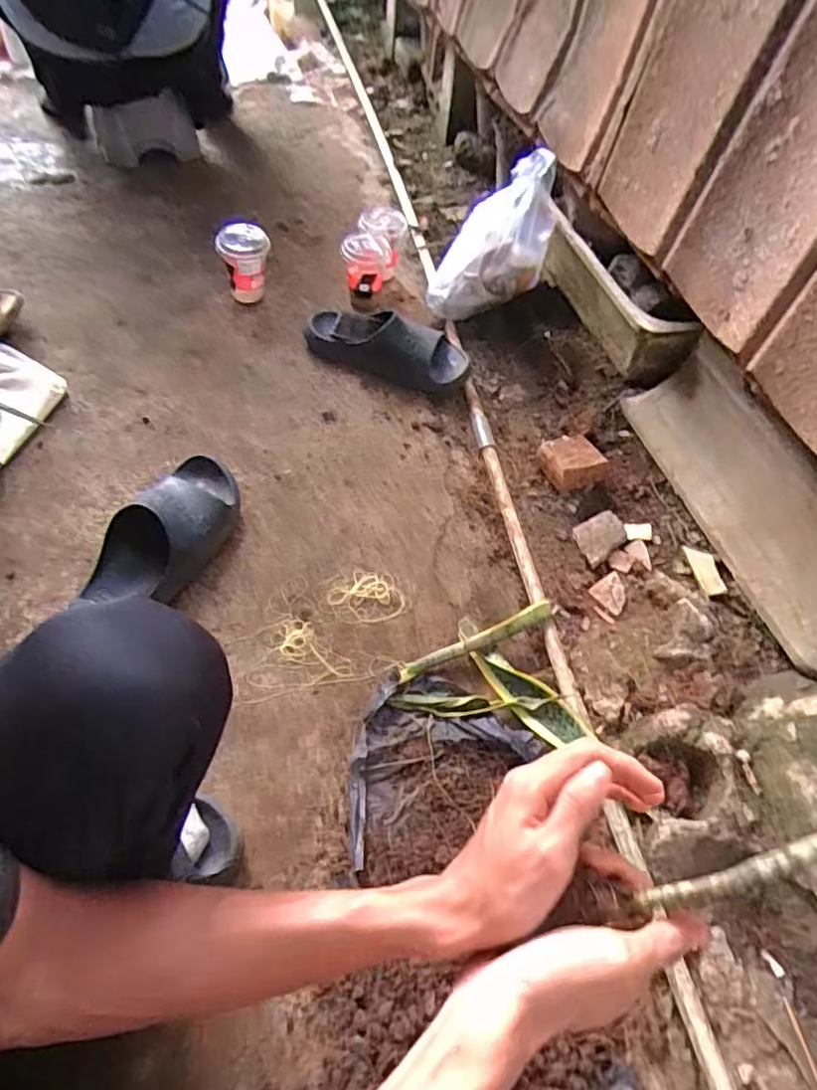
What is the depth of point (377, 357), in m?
1.05
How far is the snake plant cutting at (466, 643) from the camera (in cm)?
80.2
